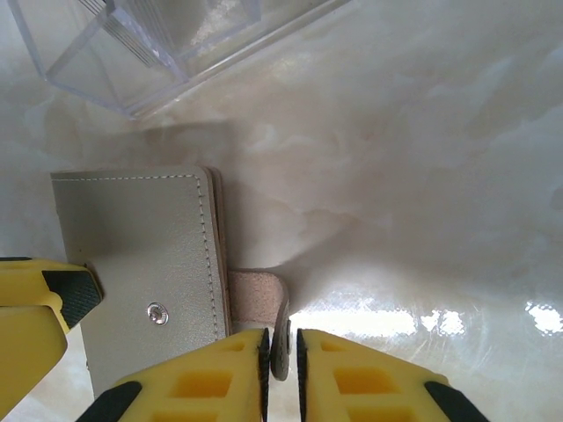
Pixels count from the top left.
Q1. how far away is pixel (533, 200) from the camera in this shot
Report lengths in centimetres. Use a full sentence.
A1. From the lens, pixel (533, 200) is about 9.6 cm away.

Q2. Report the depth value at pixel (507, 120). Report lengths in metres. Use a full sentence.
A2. The camera is separated from pixel (507, 120) by 0.094 m.

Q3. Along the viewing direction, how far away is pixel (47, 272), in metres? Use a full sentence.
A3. Measured from the camera, pixel (47, 272) is 0.125 m away.

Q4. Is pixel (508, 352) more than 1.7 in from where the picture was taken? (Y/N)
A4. Y.

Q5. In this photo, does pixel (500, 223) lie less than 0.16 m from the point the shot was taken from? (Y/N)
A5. Y.

